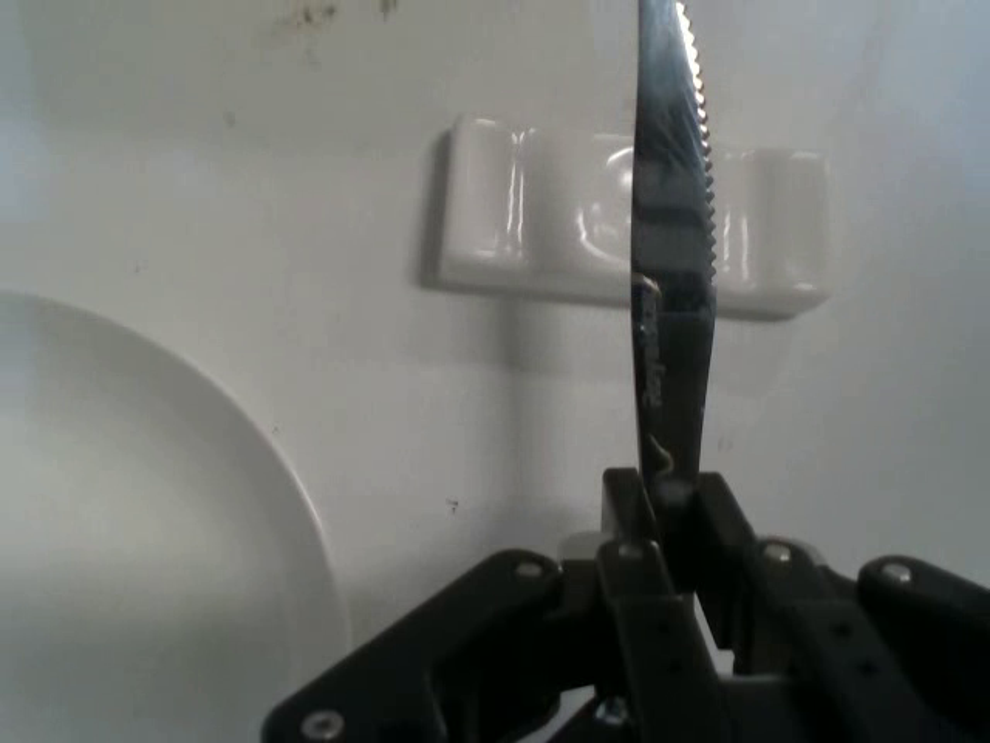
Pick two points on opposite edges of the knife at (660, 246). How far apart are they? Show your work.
True size ≈ 1.4 cm
Endpoints: (631, 246), (712, 246)
Apparent size = 712 - 631 = 81 px
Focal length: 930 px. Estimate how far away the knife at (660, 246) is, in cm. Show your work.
Distance = focal length · true size / apparent size = 930 · 1.4 / 81 = 16.1 cm
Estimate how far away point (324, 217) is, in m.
0.24
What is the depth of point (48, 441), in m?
0.23
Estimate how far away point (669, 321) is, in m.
0.17
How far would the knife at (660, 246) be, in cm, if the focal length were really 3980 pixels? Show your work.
Distance = focal length · true size / apparent size = 3980 · 1.4 / 81 = 68.8 cm
